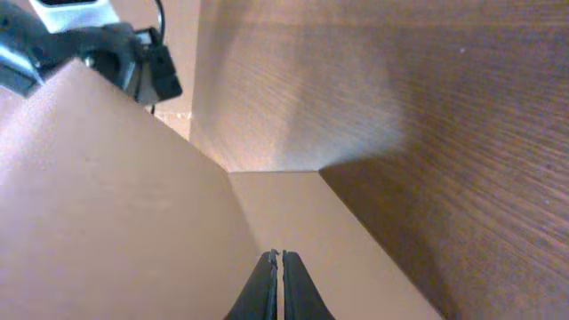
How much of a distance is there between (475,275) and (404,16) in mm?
180

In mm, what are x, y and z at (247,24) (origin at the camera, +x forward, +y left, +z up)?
(502, 60, 235)

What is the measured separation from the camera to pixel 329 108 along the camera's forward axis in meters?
0.29

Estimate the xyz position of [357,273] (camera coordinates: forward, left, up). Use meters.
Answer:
(0.192, -0.051, -0.077)

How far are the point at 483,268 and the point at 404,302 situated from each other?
5.2 centimetres

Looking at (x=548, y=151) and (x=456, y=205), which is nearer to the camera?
(x=548, y=151)

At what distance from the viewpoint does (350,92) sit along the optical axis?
264 mm

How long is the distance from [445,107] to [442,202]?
61mm

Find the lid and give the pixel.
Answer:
[116, 204]

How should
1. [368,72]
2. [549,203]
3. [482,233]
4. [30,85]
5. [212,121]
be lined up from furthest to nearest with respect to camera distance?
[212,121]
[30,85]
[368,72]
[482,233]
[549,203]

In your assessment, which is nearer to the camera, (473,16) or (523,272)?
(523,272)

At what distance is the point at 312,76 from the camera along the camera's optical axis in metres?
0.32

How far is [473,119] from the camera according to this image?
168 mm

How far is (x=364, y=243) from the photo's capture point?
0.23m

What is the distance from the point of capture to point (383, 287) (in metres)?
0.19

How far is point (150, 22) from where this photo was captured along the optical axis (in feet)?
2.48

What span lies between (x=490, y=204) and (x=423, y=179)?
0.04 m

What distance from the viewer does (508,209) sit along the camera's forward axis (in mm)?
152
